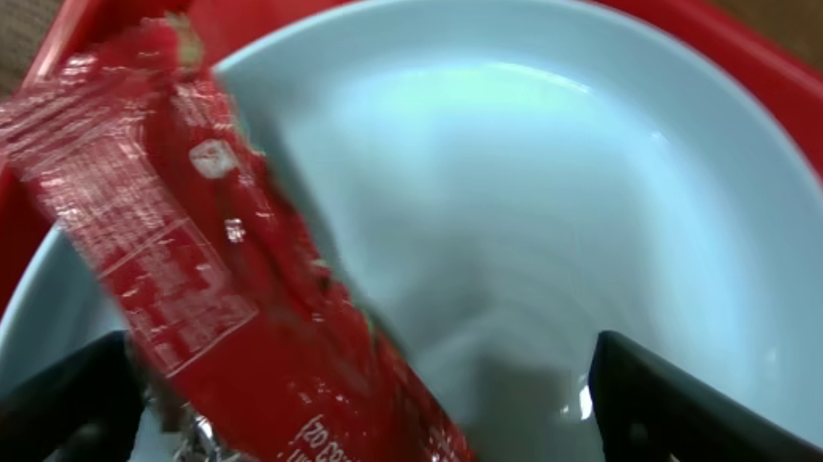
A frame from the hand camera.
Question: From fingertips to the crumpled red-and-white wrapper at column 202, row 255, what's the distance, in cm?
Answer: Roughly 3.6 centimetres.

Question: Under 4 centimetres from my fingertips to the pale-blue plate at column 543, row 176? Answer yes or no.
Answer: No.

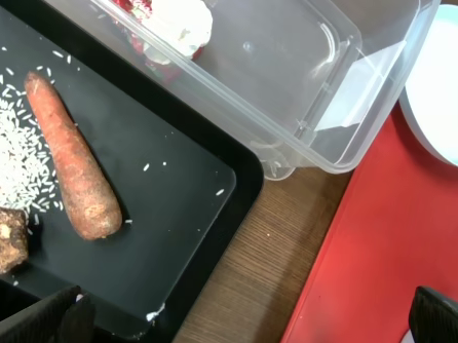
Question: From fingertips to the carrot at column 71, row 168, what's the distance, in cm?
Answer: Roughly 18.7 centimetres.

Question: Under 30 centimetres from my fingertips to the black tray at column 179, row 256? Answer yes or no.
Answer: Yes.

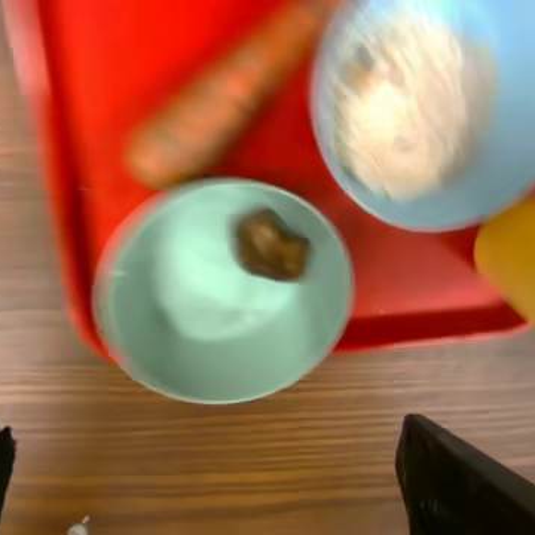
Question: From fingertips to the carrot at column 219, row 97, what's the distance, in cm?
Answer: Roughly 15.1 centimetres.

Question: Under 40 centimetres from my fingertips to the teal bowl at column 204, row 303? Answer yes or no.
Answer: Yes.

